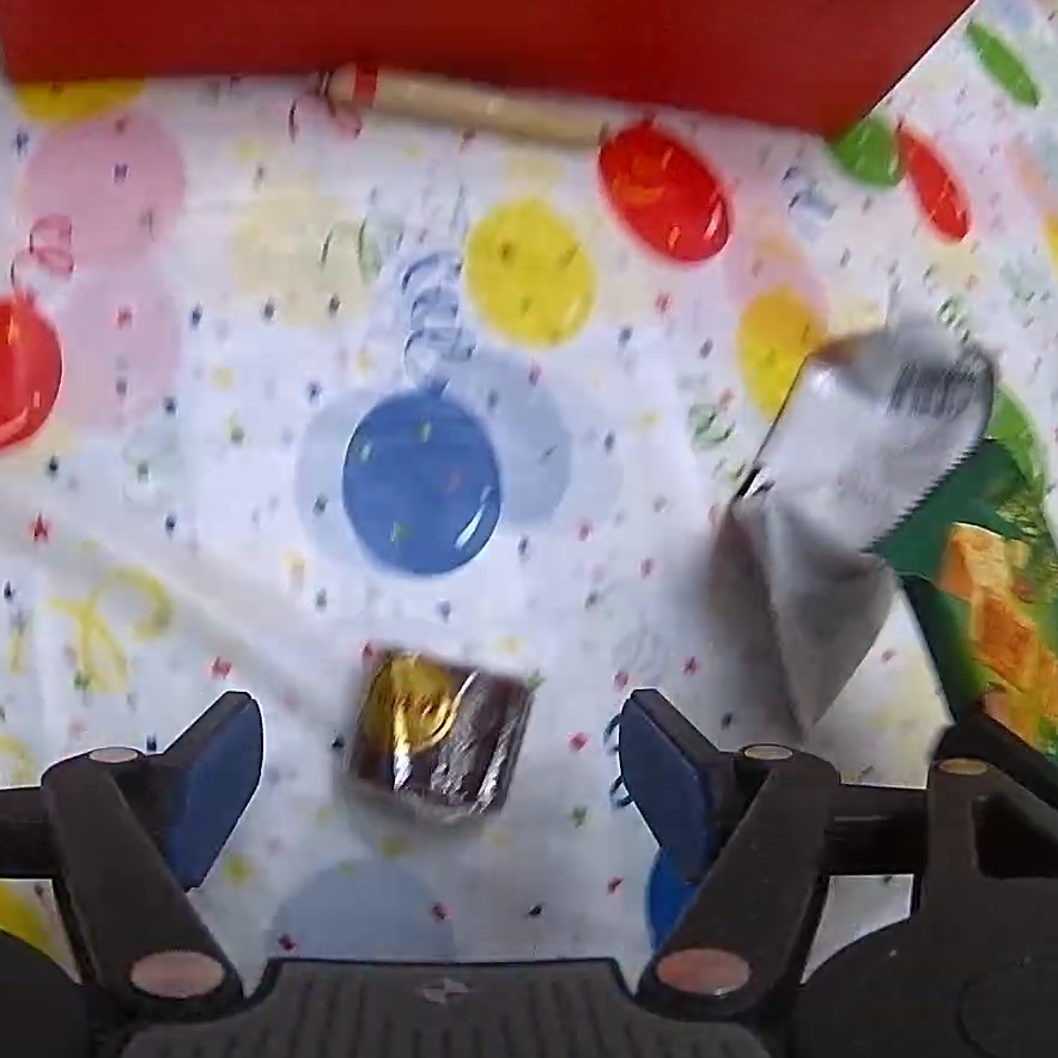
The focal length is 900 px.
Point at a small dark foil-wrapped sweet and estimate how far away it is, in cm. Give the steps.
Location: (435, 737)
Edges: (355, 721), (517, 756)
Apparent span = sqrt((517 - 355)**2 + (756 - 721)**2) = 166 px
Physical span ~ 3.5 cm
Distance from the camera = focal length * physical span / apparent span = 900 * 3.5 / 166 = 19.0 cm
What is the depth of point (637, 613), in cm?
21.3
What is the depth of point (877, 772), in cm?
21.6
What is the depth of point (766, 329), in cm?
24.6
